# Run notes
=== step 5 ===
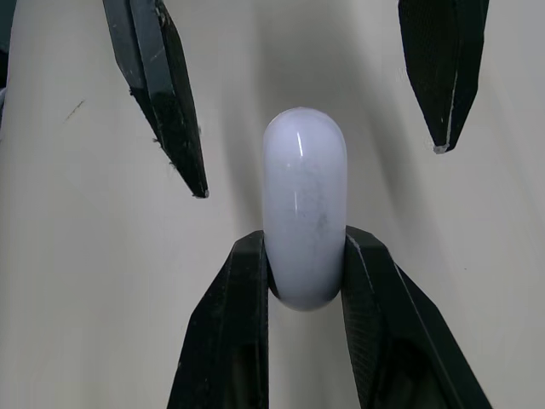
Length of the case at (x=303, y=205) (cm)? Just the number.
4.9
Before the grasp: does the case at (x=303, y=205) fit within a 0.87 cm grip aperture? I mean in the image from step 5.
No
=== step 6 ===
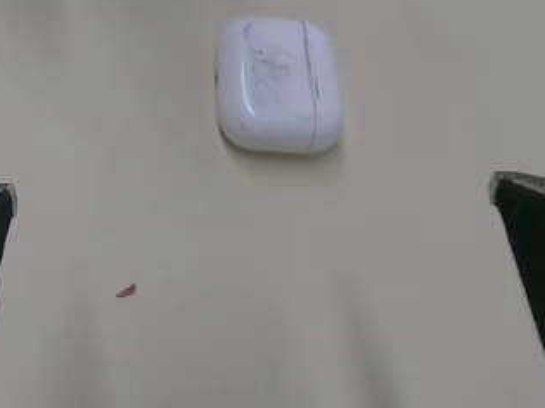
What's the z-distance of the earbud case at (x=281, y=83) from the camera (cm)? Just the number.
23.5
